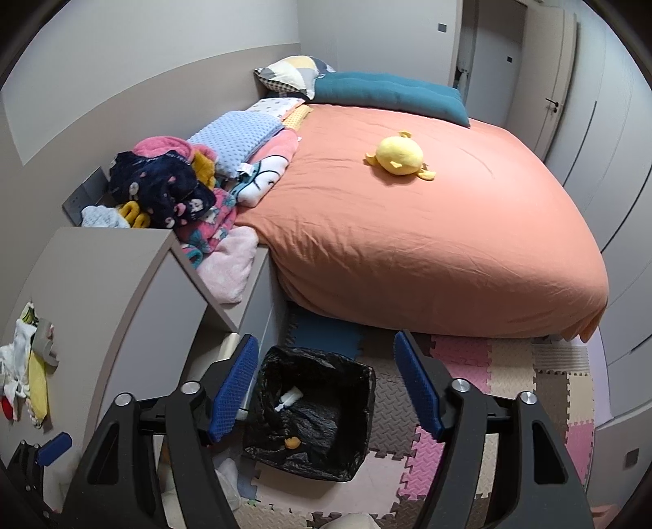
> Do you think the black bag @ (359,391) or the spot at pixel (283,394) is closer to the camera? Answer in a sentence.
The closer one is the black bag @ (359,391).
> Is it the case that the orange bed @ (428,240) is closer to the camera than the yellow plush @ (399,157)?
Yes.
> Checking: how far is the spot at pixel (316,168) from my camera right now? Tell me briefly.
Approximately 88.1 cm.
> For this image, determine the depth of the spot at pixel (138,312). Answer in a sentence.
I'd say 25.3 cm.
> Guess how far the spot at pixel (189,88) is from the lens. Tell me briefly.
Depth: 73.0 cm.
